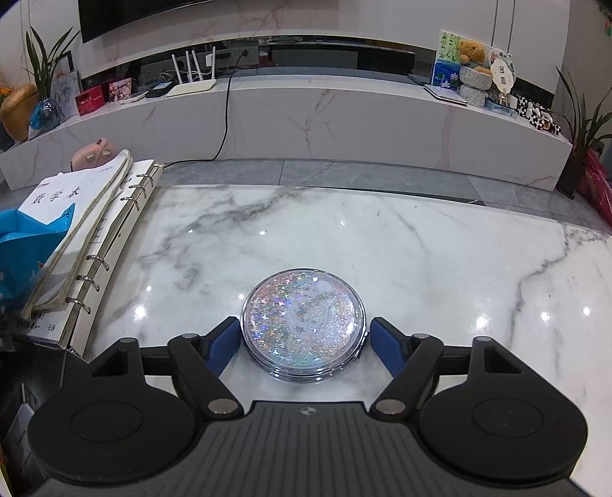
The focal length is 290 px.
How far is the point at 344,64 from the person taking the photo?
1.062 metres

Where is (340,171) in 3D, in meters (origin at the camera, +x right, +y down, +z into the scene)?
(0.126, -0.320, 1.051)

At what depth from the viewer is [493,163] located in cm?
103.1

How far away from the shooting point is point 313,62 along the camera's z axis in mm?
1060

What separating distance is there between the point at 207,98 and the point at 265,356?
106.7 centimetres

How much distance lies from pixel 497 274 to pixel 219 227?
23.4 cm

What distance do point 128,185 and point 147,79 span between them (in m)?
1.291

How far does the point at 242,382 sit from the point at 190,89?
115.1cm

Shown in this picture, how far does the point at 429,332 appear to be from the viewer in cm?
16.4

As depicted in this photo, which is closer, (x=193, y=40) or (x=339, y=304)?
(x=339, y=304)

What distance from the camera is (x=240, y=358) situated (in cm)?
15.3

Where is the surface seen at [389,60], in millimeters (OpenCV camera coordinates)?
(370, -882, 1030)

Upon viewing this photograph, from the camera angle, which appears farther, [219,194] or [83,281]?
[219,194]

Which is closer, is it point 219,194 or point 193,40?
point 219,194

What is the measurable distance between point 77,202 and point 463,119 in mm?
1195

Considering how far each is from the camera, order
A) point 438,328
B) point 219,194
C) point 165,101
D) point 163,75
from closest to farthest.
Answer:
point 438,328 < point 219,194 < point 165,101 < point 163,75

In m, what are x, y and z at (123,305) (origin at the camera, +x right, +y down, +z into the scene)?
(-0.134, 0.036, 0.174)

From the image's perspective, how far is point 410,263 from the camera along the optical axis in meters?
0.204

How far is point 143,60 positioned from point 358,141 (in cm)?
112.5

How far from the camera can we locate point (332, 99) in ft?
3.011

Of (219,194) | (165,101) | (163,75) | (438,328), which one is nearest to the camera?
(438,328)

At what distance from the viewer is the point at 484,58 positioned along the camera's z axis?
2.680 ft

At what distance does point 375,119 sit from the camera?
3.149 ft
